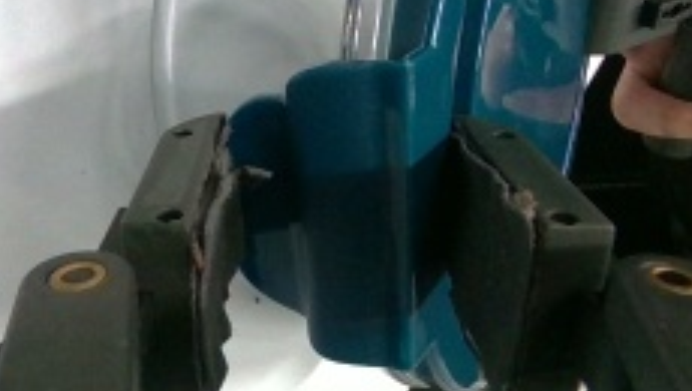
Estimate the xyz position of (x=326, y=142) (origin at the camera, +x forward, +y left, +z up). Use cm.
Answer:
(9.7, 0.3, 0.8)

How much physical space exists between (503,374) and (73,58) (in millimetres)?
123

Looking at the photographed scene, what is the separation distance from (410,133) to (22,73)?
9.7 cm

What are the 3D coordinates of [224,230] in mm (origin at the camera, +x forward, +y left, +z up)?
(90, 17, -5)

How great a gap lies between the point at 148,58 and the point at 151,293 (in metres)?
0.11

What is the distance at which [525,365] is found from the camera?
3.24 inches

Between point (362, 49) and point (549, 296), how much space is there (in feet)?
0.15

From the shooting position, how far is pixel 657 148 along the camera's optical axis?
11.99 inches

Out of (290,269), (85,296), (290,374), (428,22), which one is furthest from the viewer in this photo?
(290,374)

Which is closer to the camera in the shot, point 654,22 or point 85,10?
point 85,10

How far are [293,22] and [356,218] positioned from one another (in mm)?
138

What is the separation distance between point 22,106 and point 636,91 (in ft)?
0.82

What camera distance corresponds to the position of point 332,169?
0.322 feet

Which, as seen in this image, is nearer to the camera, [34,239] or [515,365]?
[515,365]

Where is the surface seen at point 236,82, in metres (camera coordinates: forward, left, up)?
(0.197, 0.034, 0.035)

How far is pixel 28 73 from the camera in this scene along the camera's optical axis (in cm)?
14.2

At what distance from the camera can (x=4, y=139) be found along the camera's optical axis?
134mm

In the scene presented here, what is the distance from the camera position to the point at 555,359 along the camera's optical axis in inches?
3.22

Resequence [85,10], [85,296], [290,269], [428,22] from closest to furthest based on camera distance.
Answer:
[85,296] → [428,22] → [290,269] → [85,10]

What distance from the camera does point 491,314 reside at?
0.09 m

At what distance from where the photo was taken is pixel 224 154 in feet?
0.32

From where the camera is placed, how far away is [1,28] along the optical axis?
139 mm

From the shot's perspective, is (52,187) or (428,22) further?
(52,187)
